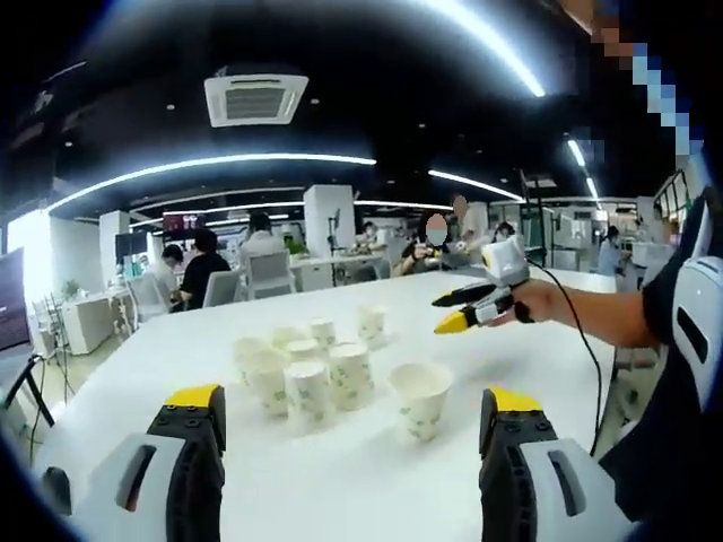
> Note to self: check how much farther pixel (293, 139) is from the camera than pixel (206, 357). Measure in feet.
Roughly 8.4ft.
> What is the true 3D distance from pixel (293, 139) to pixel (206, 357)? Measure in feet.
Best guess: 11.5ft.
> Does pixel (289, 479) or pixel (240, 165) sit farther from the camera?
Pixel (240, 165) is further.
